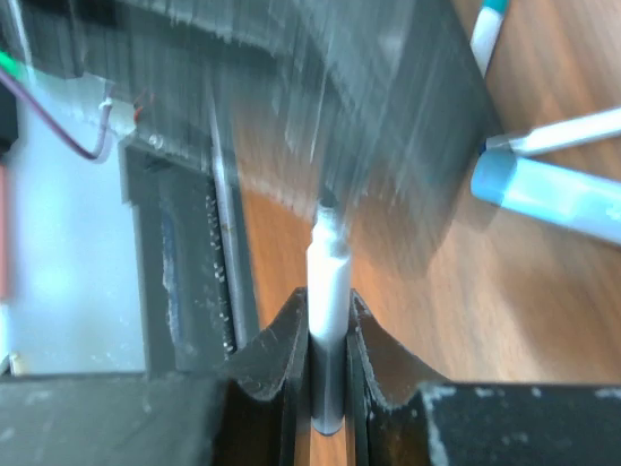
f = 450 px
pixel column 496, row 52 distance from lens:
222 millimeters.
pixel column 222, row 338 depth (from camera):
343 millimeters.
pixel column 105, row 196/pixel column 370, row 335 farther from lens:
Pixel column 105, row 196.
